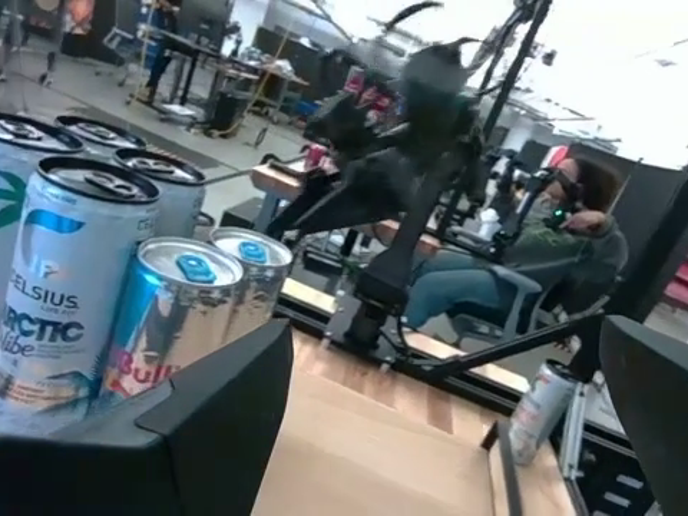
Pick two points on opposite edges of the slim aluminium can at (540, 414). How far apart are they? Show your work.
Physical size ≈ 6.0 cm
Edges: (519, 401), (556, 424)
Size in the image = √((556 - 519)² + (424 - 401)²) = 44 px
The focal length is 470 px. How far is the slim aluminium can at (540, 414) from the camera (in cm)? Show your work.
Distance = focal length · physical size / size in the image = 470 · 6.0 / 44 = 64.1 cm
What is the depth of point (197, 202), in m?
0.29
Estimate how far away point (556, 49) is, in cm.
469.7
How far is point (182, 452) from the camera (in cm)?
6.3
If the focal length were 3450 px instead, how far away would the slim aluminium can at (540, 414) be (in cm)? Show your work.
Distance = focal length · physical size / size in the image = 3450 · 6.0 / 44 = 470.5 cm
